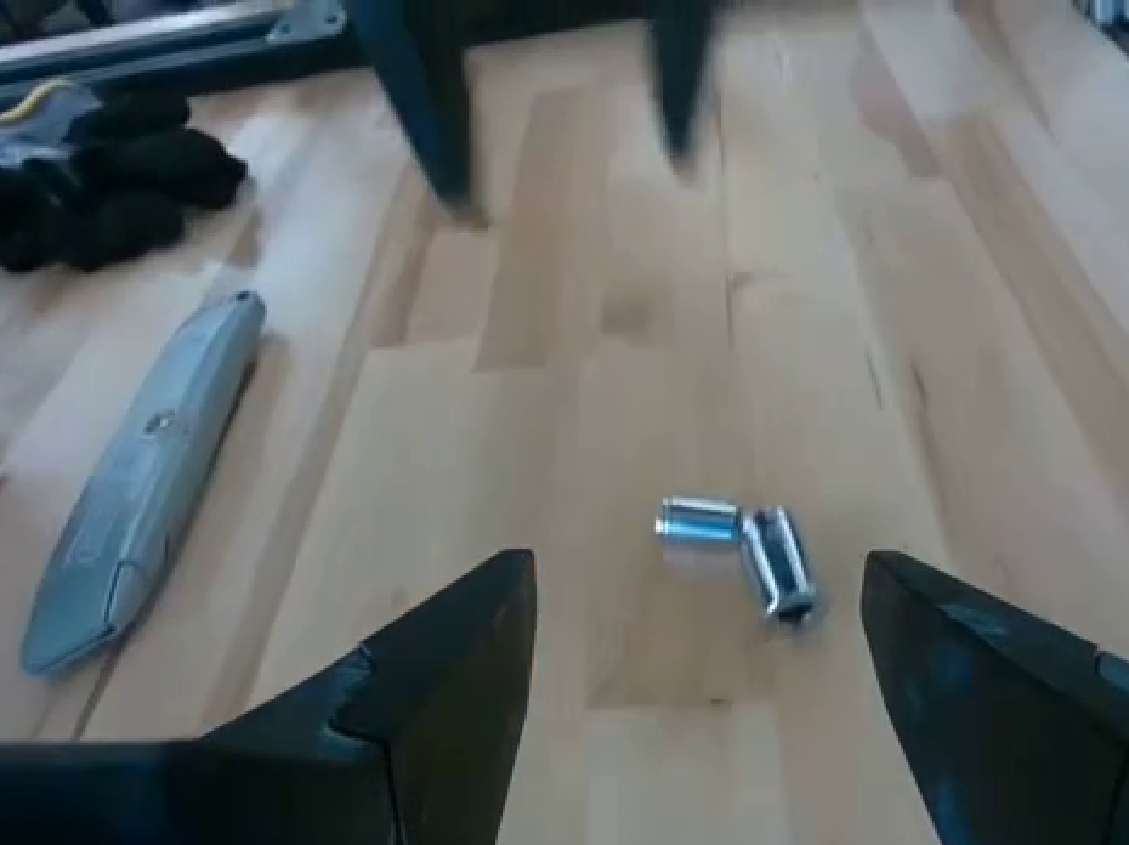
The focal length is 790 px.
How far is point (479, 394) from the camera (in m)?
0.262
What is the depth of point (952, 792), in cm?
8.3
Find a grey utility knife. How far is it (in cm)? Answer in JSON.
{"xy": [125, 530], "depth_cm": 22.4}
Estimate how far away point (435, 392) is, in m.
0.266
